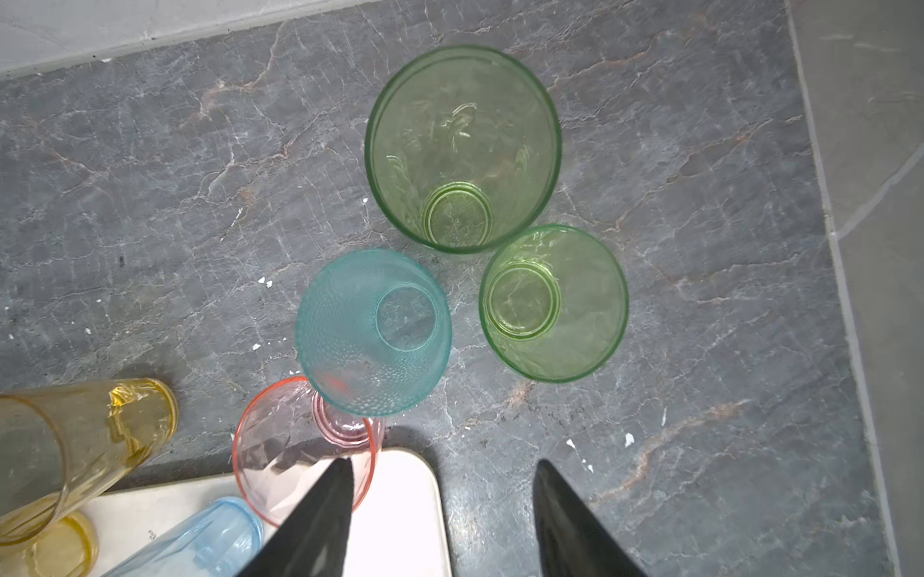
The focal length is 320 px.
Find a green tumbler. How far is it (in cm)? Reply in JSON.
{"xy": [460, 205], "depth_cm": 27.7}
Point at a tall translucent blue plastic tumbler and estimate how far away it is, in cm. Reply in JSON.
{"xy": [348, 353], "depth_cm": 16.5}
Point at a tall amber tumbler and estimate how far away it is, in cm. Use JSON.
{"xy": [78, 433], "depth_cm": 19.9}
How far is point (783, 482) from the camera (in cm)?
26.1
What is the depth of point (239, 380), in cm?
28.2
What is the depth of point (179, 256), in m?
0.286
